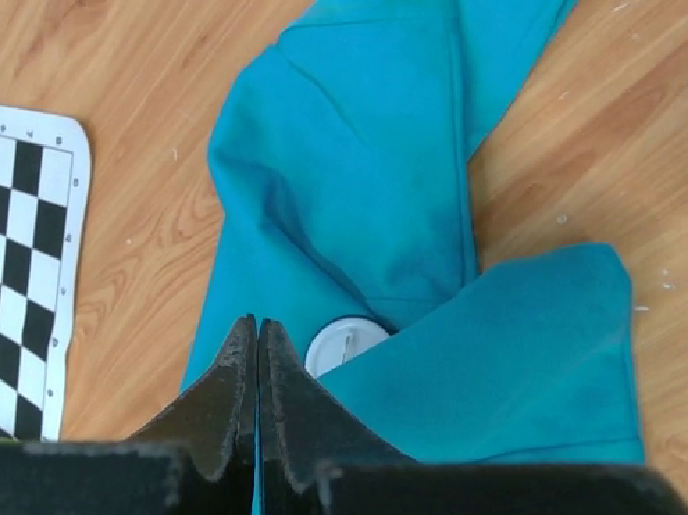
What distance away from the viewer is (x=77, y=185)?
37.7cm

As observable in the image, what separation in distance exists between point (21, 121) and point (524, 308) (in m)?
0.380

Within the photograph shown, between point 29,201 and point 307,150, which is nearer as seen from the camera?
point 307,150

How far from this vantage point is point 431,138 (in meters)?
0.235

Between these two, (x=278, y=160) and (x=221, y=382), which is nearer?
(x=221, y=382)

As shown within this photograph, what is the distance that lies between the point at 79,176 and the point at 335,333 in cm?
22.5

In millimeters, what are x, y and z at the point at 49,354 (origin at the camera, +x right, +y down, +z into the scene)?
(-206, 68, 396)

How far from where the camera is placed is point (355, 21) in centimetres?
24.1

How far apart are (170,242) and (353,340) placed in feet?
0.460

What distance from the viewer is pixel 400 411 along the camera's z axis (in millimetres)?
176

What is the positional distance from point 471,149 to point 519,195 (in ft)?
0.082

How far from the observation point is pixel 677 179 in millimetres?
213

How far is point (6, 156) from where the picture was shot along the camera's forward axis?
1.383 ft

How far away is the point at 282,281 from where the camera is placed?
263 millimetres

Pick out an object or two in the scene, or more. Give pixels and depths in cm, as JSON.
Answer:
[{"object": "brooch", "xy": [344, 336], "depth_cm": 25.3}]

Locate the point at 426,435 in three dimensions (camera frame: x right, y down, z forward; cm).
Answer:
(2.3, 5.3, 18.2)

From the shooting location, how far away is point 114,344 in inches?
14.32
